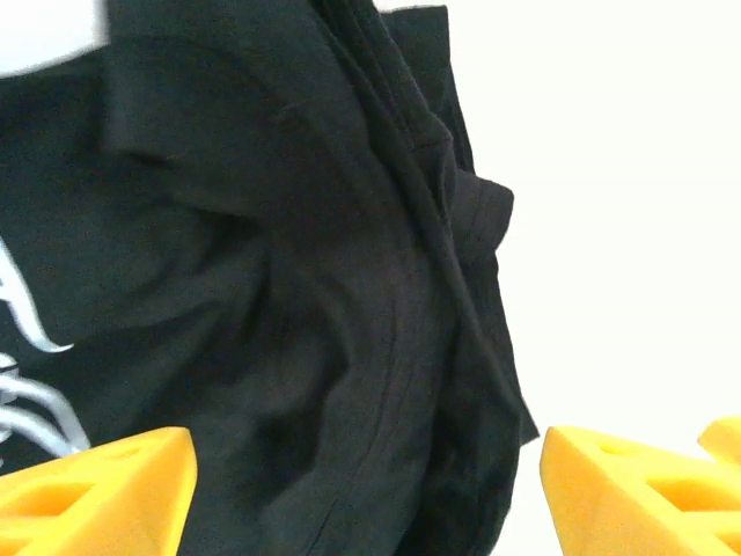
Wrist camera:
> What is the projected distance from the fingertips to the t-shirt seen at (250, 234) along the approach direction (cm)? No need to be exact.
The t-shirt seen at (250, 234) is 9 cm ahead.
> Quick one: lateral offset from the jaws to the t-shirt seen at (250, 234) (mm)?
Just about 41 mm left.
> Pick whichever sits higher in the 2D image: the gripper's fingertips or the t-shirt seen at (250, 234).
The t-shirt seen at (250, 234) is higher in the 2D image.
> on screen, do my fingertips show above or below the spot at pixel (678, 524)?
The fingertips appear above the spot at pixel (678, 524) in the 2D image.
